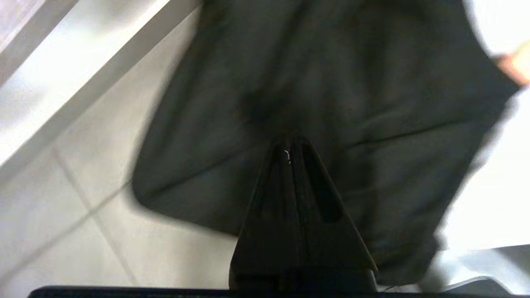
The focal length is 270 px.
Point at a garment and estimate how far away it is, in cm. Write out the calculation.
Position in the image: (314, 82)
Edge pixels: (178, 64), (473, 158)
Span in the image = sqrt((473 - 178)**2 + (158 - 64)**2) = 310 px
Real span ~ 29.1 cm
Depth = focal length * real span / span in the image = 270 * 29.1 / 310 = 25.3 cm
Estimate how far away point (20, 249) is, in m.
0.891
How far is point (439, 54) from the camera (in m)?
0.225
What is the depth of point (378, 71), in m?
0.245
